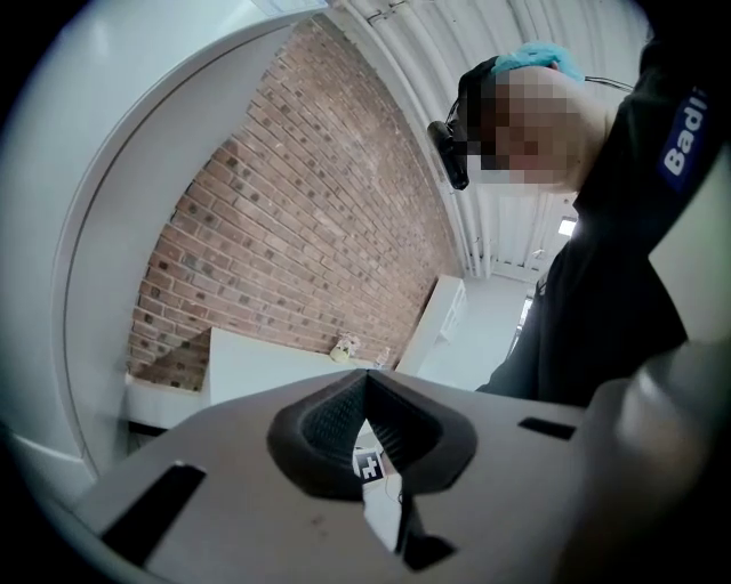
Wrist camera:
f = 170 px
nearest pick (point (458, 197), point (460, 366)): point (458, 197)
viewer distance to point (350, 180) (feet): 2.8
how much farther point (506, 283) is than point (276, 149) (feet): 6.2
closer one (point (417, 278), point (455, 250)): point (417, 278)
